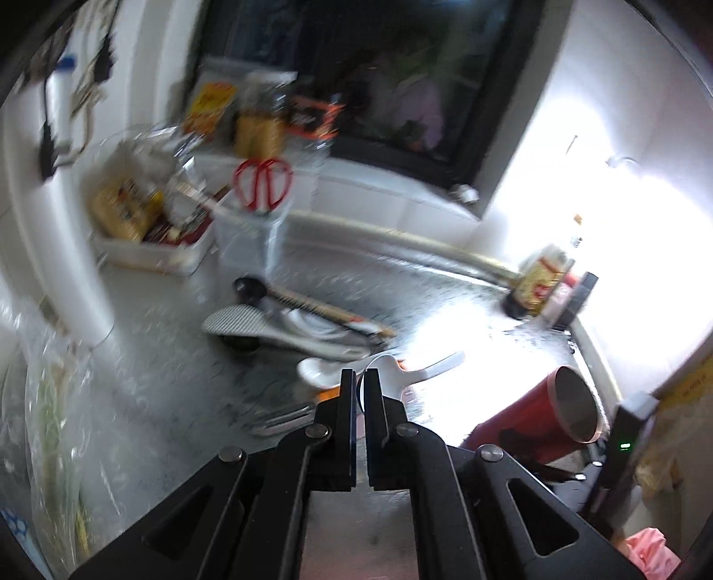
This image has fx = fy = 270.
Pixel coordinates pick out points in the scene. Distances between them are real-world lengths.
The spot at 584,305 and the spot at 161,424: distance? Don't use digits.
Seven hundred ninety-six millimetres.
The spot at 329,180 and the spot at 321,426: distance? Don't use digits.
Three hundred ninety millimetres.
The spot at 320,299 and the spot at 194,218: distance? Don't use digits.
Two hundred thirty-three millimetres.
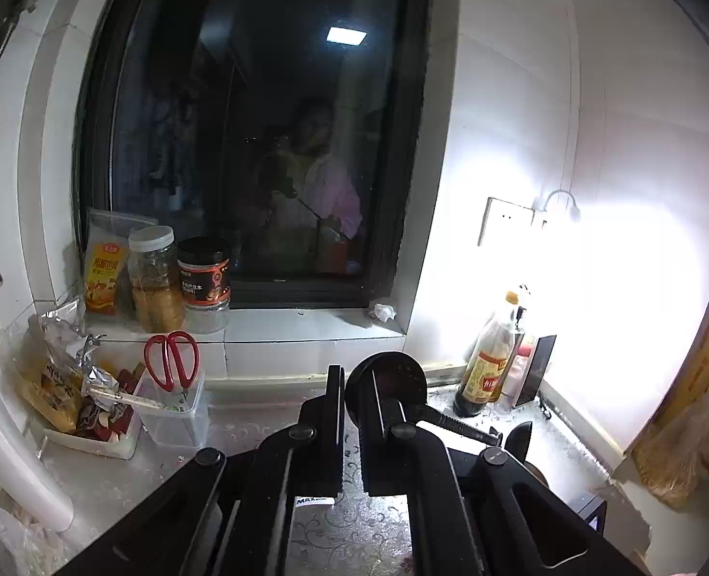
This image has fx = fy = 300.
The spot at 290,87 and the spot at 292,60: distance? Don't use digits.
Fifty-two millimetres.
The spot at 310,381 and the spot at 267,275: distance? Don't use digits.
Two hundred one millimetres.
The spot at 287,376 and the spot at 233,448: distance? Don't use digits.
One hundred forty-seven millimetres.
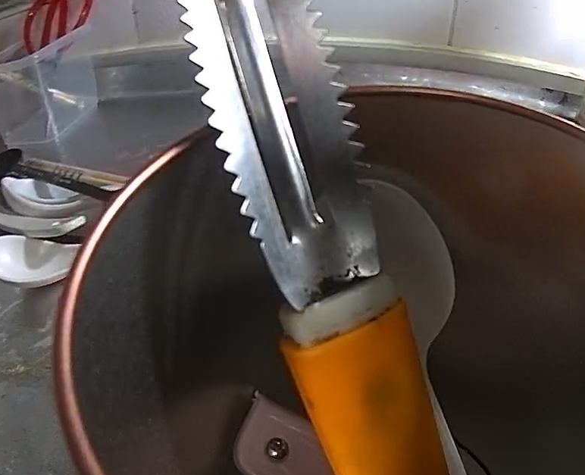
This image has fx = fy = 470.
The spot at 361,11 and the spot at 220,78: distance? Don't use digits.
Three hundred forty-seven millimetres.
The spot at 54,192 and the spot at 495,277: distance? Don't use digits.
Two hundred ninety-five millimetres.
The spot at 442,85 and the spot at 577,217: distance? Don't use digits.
Three hundred thirty millimetres.
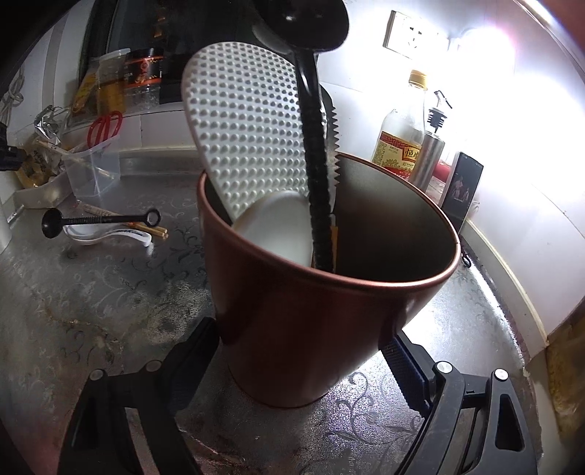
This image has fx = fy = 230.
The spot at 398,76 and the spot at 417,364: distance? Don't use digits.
Three hundred ninety-nine millimetres.
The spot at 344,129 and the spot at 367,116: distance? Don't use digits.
Forty-seven millimetres.
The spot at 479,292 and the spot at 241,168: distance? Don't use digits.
Three hundred sixty-six millimetres.
